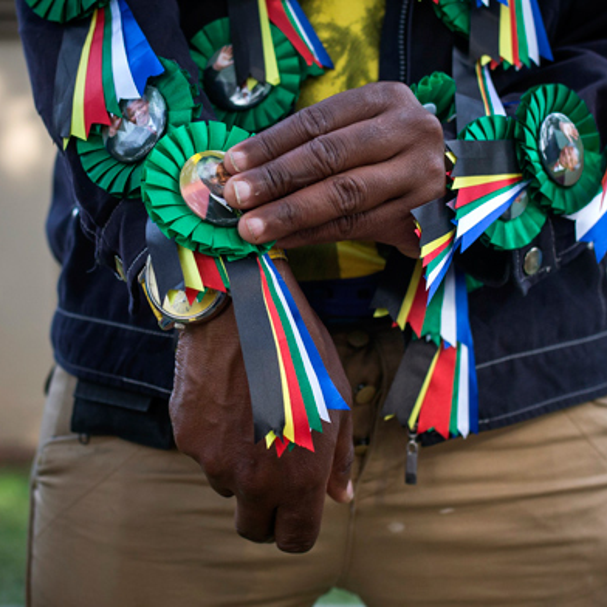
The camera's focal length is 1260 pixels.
In this image, the depth of the green rosette at (132, 171) is roughly 69.8 cm.
The camera is separated from the black ribbon at (257, 347) by 67.2 cm.
distance from the rosette pleated ribbon at (246, 284) to the green rosette at (132, 171) is roughly 9.4 cm
